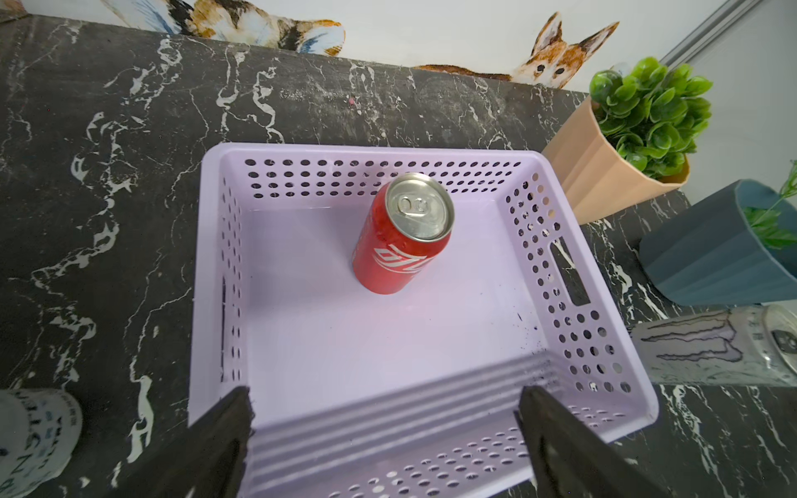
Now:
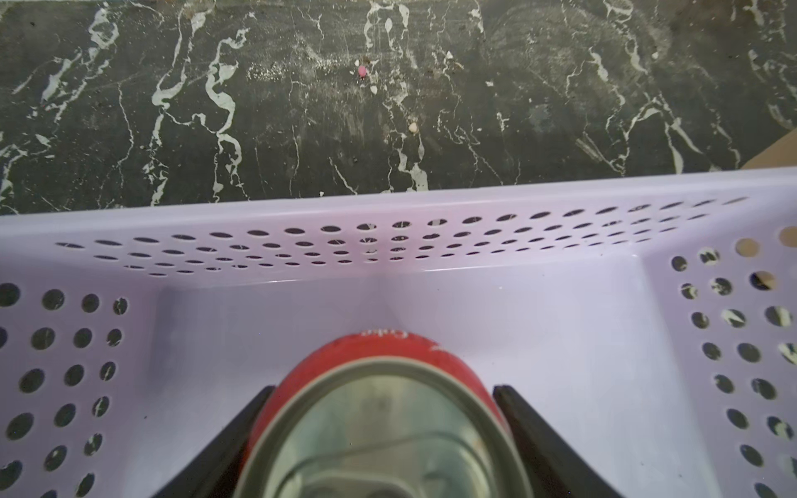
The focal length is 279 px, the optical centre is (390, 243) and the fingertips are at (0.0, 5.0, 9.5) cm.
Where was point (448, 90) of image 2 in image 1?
[399, 117]
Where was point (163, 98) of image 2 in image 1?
[224, 102]
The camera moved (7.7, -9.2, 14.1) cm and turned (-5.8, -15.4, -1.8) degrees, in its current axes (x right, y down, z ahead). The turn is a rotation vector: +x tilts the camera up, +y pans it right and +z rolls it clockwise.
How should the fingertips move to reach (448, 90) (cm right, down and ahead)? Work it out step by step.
Same point in image 1: (399, 117)
Lens distortion: small
With the camera's turn undone = (399, 117) rotated by (5.8, 15.4, 1.8) degrees = (484, 75)
Parallax in x = 484 - 448 = 36 px
Pixels from centre = 484 - 390 = 94 px
Depth = (focal length * move right - pixels from centre * move ahead) / parallax = (279 * 7.7 - 94 * 14.1) / 36 = (2148.3 - 1325.4) / 36 = 822.9 / 36 = 22.9 cm
Right of the camera: about 4.8 cm
Down from the camera: about -11.8 cm
Offset = (right, down, depth) - fingertips = (4.8, -11.8, 22.9) - (0.0, 5.0, 9.5) = (4.8, -16.8, 13.4) cm
Between the fingers? no
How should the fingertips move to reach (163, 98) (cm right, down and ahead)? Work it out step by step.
Same point in image 1: (224, 102)
Lens distortion: small
With the camera's turn undone = (224, 102) rotated by (5.8, 15.4, 1.8) degrees = (312, 79)
Parallax in x = 312 - 163 = 149 px
Pixels from centre = 312 - 390 = -78 px
Depth = (focal length * move right - pixels from centre * move ahead) / parallax = (279 * 7.7 - (-78) * 14.1) / 149 = (2148.3 - (-1099.8)) / 149 = 3248.1 / 149 = 21.8 cm
Right of the camera: about -17.7 cm
Down from the camera: about -10.6 cm
Offset = (right, down, depth) - fingertips = (-17.7, -10.6, 21.8) - (0.0, 5.0, 9.5) = (-17.7, -15.6, 12.3) cm
Between the fingers? no
